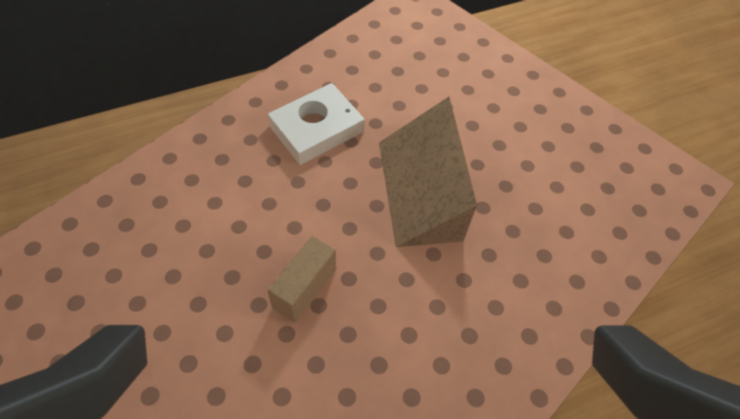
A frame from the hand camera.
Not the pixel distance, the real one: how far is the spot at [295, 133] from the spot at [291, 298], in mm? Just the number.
168
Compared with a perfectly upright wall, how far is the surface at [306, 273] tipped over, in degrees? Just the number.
90
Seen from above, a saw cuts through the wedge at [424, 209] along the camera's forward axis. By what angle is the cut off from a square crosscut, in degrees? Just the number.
83
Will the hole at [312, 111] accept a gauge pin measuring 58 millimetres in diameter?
nope
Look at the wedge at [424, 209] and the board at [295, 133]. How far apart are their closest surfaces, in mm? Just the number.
19
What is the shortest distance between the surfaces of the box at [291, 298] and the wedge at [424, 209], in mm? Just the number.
53
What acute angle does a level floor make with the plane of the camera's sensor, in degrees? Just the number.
32
